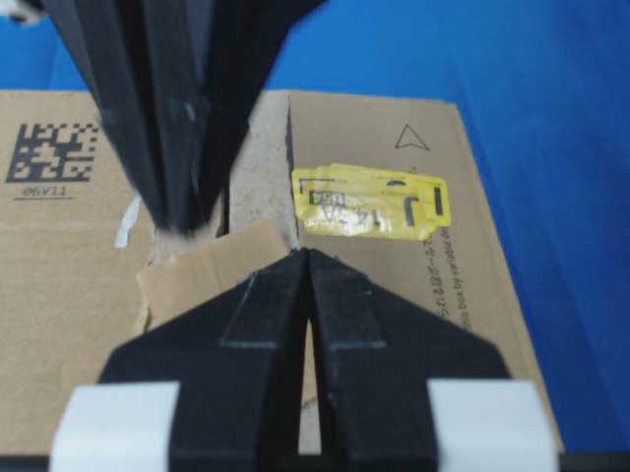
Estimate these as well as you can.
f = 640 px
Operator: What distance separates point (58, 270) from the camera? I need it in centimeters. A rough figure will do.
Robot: 21 cm
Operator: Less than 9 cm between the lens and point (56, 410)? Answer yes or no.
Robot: no
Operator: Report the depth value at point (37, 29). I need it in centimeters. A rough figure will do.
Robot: 45 cm
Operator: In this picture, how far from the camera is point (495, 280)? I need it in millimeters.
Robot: 228 mm
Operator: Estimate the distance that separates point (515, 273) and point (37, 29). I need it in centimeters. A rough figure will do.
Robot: 36 cm
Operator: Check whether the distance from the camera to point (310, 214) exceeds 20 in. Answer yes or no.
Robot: no
